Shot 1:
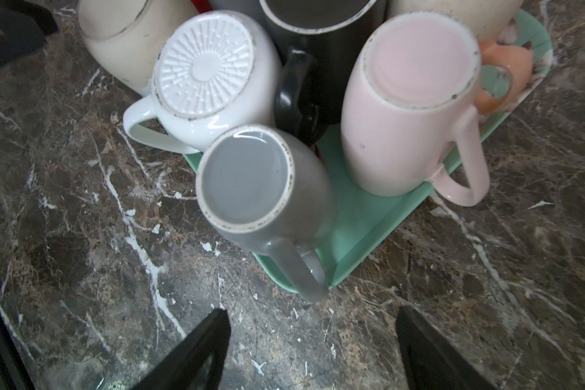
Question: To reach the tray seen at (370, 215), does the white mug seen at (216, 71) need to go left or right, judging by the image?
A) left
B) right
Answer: B) right

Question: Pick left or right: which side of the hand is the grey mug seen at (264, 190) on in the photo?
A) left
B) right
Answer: A) left

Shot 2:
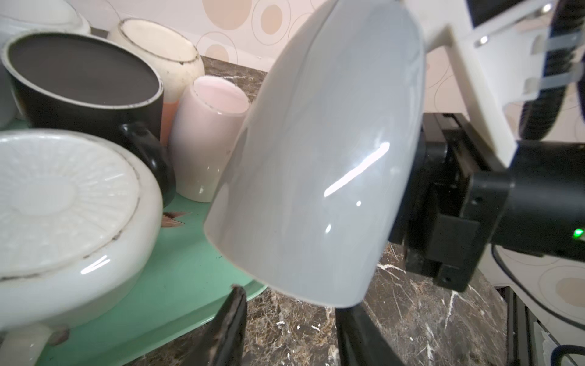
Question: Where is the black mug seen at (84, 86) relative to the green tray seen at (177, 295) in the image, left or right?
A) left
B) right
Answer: A) left

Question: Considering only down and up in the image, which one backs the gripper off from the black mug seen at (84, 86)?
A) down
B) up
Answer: A) down

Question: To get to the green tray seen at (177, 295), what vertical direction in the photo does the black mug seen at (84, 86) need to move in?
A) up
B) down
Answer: B) down

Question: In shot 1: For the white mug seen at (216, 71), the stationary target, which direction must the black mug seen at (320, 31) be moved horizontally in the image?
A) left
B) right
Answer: A) left

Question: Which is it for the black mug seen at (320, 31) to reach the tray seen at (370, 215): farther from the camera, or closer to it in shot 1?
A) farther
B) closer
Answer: A) farther

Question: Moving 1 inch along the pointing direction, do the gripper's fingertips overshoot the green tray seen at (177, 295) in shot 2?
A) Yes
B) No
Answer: B) No

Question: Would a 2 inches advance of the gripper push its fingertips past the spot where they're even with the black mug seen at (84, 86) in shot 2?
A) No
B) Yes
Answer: A) No

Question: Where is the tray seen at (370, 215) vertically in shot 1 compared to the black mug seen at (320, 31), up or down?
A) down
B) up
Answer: A) down

